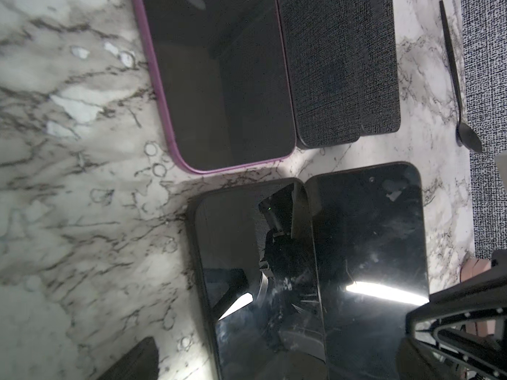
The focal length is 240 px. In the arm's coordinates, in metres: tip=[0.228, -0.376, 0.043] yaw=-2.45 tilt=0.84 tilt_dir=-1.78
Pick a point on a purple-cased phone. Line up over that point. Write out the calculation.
Purple-cased phone: at (219, 82)
Going straight down, the gripper lands at: (234, 328)
Gap right in the image ~ -0.009 m
Gap up in the image ~ 0.106 m
Image right, in the arm's axes = (cos(yaw), sin(yaw)) = (cos(-2.45), sin(-2.45)) = (-0.770, -0.638)
Image up, in the arm's axes = (-sin(yaw), cos(yaw)) = (0.638, -0.770)
Move = gap right * image right + gap up * image up = -0.009 * (-0.770, -0.638) + 0.106 * (0.638, -0.770) = (0.075, -0.076) m
Target = tip + move = (0.228, -0.376) + (0.075, -0.076) = (0.303, -0.452) m
Length of the move = sqrt(0.075**2 + (-0.076)**2) = 0.107 m
Lined up before moving (within 0.02 m)? 0.107 >= 0.02, so no
